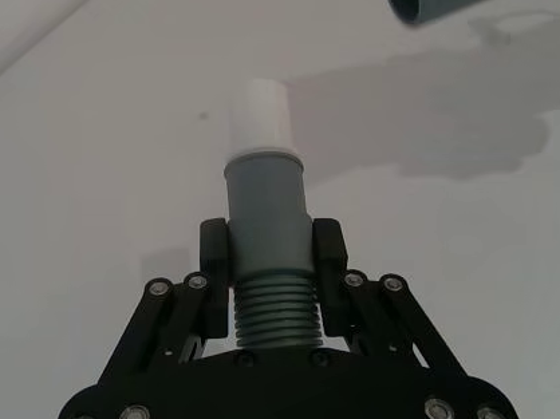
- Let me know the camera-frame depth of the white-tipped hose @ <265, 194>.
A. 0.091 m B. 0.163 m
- B
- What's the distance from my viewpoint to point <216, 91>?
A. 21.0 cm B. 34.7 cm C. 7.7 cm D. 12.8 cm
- B
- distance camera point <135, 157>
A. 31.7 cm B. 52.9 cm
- A
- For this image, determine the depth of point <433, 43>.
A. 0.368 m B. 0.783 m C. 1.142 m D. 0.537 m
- A
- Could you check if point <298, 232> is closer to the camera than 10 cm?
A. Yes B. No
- B
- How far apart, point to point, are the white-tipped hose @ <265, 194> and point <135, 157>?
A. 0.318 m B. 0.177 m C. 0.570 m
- B
